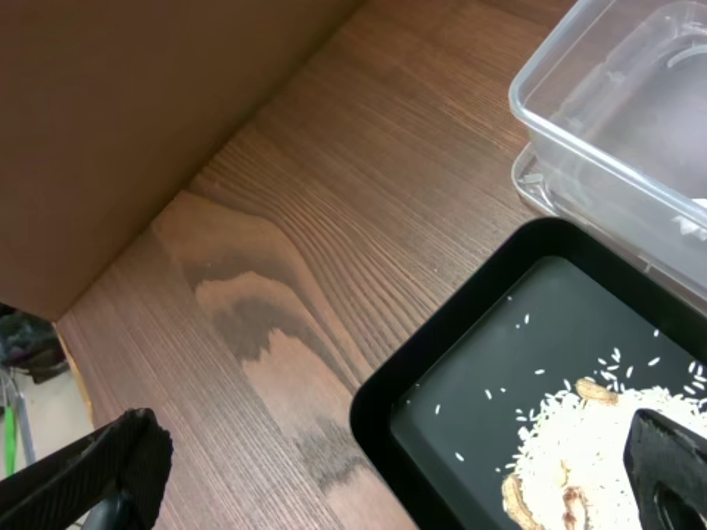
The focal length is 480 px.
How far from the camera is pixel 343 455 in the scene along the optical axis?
333 millimetres

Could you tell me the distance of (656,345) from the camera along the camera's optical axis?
0.877 ft

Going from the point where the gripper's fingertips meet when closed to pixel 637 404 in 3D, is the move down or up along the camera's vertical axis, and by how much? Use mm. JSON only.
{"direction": "down", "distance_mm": 47}

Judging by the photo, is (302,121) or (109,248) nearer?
(302,121)

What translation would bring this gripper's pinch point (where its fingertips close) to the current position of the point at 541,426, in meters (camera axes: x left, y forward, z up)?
(-0.106, 0.185, -0.064)

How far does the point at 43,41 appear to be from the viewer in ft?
1.288

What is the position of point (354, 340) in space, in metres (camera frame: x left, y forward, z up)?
(-0.001, 0.363, -0.057)

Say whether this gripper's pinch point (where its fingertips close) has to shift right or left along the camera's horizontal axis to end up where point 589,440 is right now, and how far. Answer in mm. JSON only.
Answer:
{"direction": "right", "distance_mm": 129}

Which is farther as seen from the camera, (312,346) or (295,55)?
(295,55)

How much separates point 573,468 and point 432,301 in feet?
0.465

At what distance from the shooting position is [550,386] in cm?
28.5

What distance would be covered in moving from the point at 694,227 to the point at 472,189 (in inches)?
7.09

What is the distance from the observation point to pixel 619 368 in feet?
0.891

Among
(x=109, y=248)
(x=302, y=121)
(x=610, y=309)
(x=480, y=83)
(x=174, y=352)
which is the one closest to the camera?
(x=610, y=309)

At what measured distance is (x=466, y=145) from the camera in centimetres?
38.5

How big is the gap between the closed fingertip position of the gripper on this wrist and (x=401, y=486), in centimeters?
21.0

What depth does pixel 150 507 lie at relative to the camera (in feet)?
0.306

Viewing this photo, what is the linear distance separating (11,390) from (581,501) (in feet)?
6.535

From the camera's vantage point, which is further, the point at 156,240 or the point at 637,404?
the point at 156,240

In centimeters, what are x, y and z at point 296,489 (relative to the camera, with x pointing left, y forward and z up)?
(3.9, 34.0, -15.8)

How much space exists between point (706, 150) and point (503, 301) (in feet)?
0.551

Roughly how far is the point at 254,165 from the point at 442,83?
0.199m

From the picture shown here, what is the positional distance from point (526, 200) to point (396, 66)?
0.199 metres

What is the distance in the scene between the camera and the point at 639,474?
86mm

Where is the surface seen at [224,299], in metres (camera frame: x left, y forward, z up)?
(0.113, 0.436, -0.031)

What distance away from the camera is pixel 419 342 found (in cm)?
30.4

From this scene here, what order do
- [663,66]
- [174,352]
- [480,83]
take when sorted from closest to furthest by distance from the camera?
[663,66], [480,83], [174,352]
